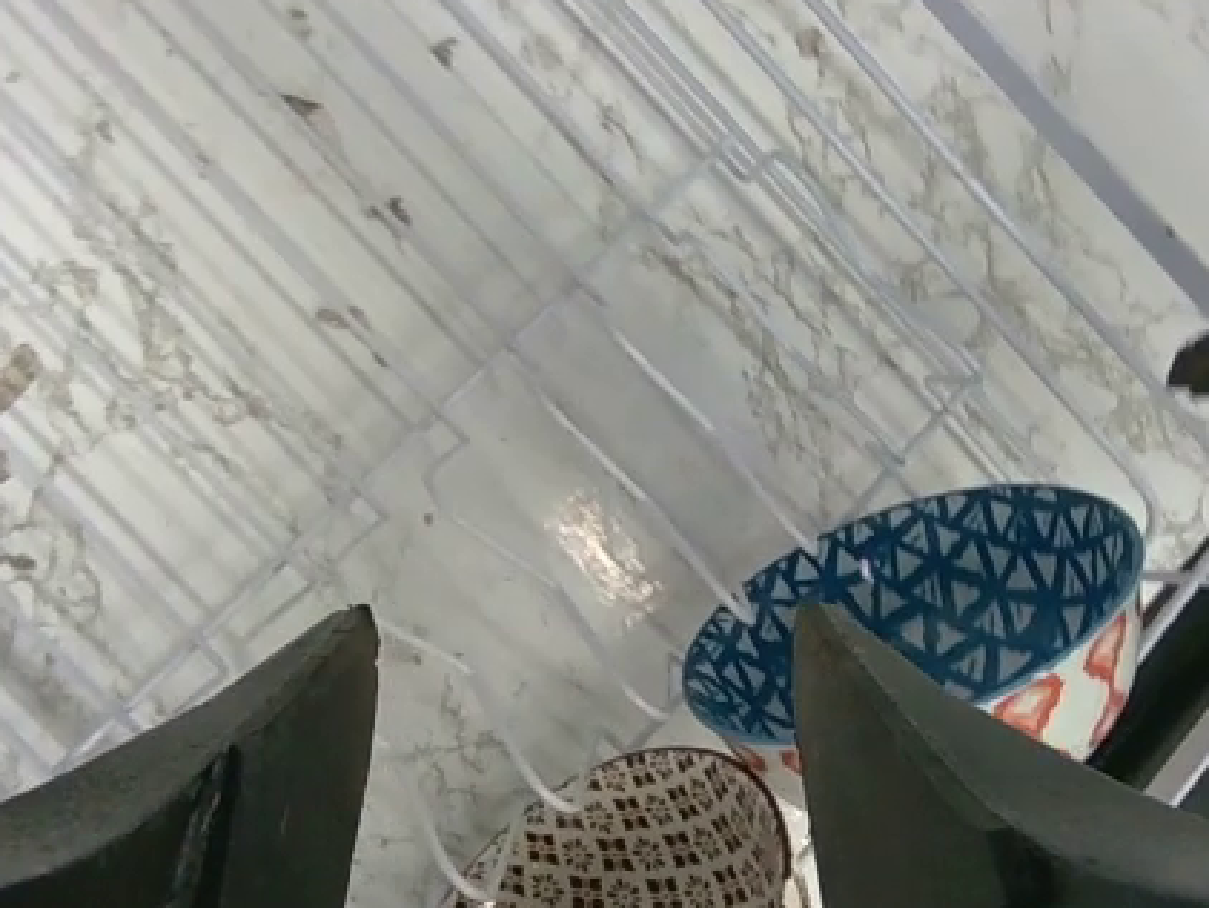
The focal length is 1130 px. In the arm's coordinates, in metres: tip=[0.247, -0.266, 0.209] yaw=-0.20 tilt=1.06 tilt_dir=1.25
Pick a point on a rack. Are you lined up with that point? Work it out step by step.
Rack: at (322, 204)
Where the gripper would land if lowered vertically: (453, 662)
Gap right in the picture ≈ -0.044 m
Gap up in the picture ≈ 0.139 m
Picture right, in the arm's axes = (cos(yaw), sin(yaw)) = (cos(-0.20), sin(-0.20)) = (0.980, -0.199)
Picture up, in the arm's axes = (-sin(yaw), cos(yaw)) = (0.199, 0.980)
Move = gap right * picture right + gap up * picture up = -0.044 * (0.980, -0.199) + 0.139 * (0.199, 0.980) = (-0.015, 0.145) m
New position = tip + move = (0.247, -0.266) + (-0.015, 0.145) = (0.232, -0.121) m
Distance to move = sqrt((-0.015)^2 + 0.145^2) = 0.146 m
Lined up (within 0.02 m)? 0.146 >= 0.02, so no
